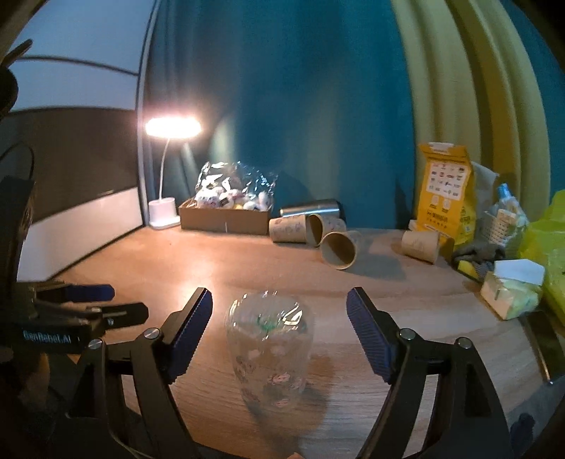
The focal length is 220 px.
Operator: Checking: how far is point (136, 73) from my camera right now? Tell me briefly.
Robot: About 0.436 meters.
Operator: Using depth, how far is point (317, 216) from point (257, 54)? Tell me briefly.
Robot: Around 0.521 meters, point to point.
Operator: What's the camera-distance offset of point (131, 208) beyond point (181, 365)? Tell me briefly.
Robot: 0.488 meters more distance.
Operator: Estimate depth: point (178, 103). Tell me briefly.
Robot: 0.538 meters.
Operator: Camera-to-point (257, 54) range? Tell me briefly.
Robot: Roughly 0.492 meters.
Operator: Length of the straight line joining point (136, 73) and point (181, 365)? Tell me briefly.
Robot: About 0.784 meters.
